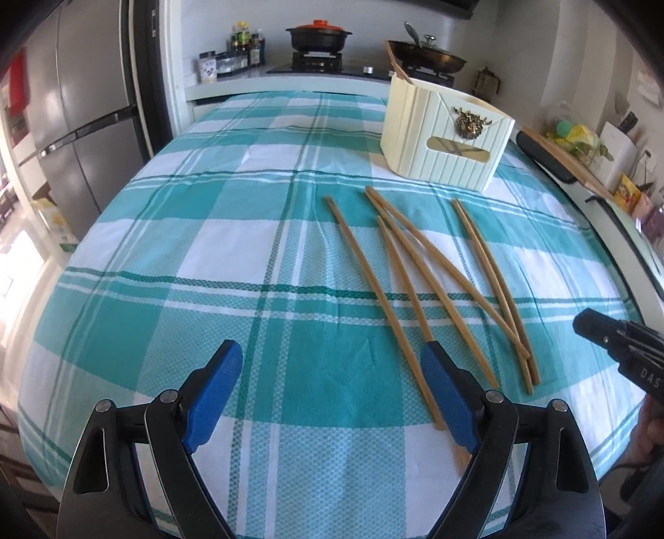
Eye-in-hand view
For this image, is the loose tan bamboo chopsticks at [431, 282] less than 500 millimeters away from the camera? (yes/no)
yes
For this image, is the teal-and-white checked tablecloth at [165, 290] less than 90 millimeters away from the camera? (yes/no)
no
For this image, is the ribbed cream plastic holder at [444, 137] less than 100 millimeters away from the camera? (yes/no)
no
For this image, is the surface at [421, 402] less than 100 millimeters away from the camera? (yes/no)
no
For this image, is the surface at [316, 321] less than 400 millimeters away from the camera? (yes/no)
yes
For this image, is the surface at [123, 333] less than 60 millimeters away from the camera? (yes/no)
no
